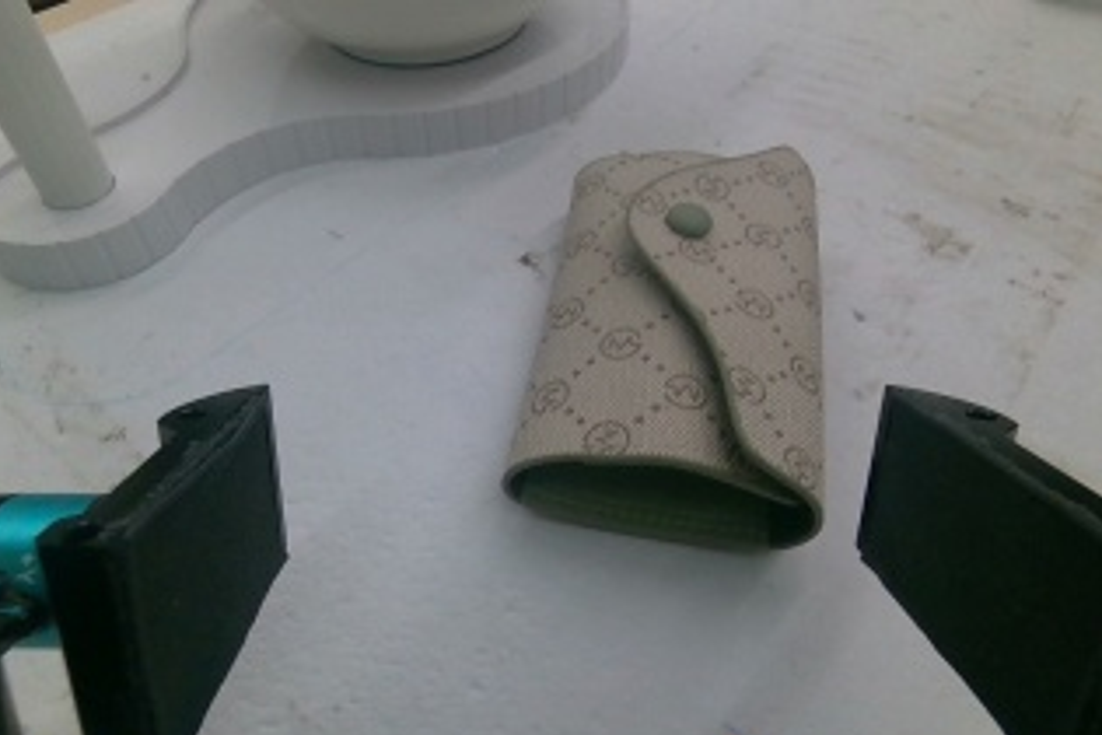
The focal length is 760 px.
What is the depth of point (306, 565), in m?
0.156
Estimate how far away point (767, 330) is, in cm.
15.4
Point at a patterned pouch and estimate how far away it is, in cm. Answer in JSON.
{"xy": [669, 418], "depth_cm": 14.4}
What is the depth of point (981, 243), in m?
0.214
